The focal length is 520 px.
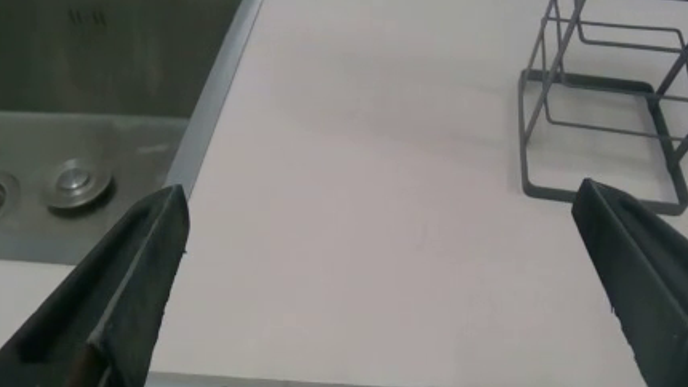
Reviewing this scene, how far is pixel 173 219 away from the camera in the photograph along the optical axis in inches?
4.68

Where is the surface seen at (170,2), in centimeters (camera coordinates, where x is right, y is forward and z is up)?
(-19.9, 61.1, 22.0)

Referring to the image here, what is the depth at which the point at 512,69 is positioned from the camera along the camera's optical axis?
50.1 centimetres

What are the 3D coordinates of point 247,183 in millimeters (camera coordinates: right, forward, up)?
(-72, 390, 7)

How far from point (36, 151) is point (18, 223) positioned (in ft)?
0.376

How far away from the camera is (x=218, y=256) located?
34.2cm

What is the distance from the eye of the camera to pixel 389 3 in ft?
1.931

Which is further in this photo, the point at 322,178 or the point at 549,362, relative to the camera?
the point at 322,178

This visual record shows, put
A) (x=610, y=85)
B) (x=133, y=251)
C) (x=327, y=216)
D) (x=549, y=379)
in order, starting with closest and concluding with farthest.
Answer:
(x=133, y=251) → (x=549, y=379) → (x=327, y=216) → (x=610, y=85)

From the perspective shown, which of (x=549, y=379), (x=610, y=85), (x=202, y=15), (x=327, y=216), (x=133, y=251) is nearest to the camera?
(x=133, y=251)

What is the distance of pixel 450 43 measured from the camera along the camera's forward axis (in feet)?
1.743

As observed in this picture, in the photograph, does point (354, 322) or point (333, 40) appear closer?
point (354, 322)

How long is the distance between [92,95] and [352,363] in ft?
1.882

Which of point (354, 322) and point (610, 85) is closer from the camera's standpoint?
point (354, 322)

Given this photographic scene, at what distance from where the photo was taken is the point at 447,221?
36.7 cm

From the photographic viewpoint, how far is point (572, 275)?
336mm

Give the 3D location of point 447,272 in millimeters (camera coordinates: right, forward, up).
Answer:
(67, 336, -52)

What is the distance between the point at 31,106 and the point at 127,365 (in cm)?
74.6

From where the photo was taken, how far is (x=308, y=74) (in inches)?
19.39

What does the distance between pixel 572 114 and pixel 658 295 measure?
400mm

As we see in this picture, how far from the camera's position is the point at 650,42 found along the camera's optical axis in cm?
55.6

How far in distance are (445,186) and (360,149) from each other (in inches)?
2.94

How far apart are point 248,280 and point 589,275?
0.729 feet
